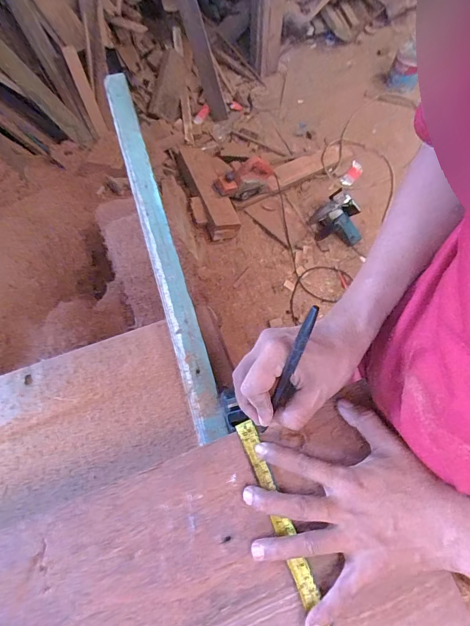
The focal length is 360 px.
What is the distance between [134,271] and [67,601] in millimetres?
524

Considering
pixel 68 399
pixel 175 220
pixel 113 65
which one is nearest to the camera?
pixel 68 399

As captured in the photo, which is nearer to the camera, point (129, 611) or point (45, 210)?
point (129, 611)

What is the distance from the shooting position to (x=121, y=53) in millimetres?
1795

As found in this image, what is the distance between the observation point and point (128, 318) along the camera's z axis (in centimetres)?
71.4

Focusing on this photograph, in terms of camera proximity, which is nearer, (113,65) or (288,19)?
(113,65)

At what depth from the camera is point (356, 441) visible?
0.35m

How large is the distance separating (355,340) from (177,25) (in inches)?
91.48

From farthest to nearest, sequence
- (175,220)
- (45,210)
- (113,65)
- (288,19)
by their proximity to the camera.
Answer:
(288,19) > (113,65) > (175,220) > (45,210)

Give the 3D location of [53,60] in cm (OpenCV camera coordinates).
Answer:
(-77.8, -108.6, 153.2)

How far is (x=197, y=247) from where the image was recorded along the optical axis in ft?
4.90

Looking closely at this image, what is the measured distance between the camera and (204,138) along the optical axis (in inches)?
79.62

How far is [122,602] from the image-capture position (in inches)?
11.74

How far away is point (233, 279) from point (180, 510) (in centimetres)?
125.9

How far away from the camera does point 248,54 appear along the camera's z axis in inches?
95.50

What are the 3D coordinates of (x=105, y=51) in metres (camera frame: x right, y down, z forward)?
(-0.608, -1.228, 1.675)

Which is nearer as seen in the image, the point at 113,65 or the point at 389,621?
the point at 389,621

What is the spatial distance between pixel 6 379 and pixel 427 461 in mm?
502

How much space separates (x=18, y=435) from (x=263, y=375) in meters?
0.34

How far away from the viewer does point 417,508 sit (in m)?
0.29

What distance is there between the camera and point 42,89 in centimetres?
151.0

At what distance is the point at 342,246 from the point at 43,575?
1673 millimetres

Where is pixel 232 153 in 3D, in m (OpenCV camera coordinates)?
(-0.015, -0.894, 1.994)
